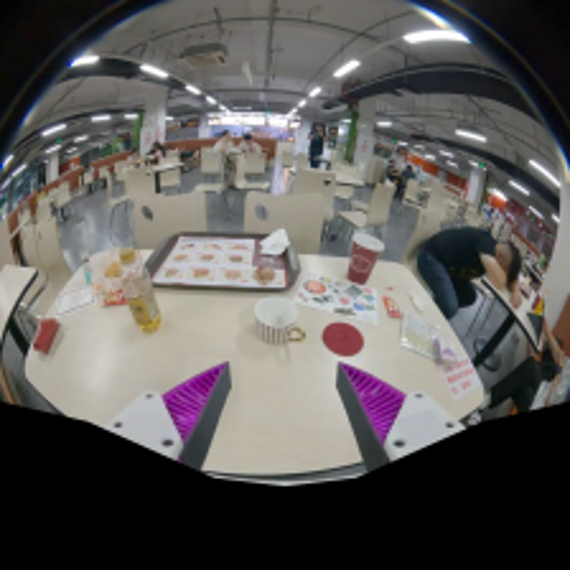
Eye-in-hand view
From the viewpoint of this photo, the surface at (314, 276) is 0.62 m away.
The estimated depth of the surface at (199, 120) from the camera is 5.48 m.
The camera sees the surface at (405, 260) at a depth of 1.46 m.
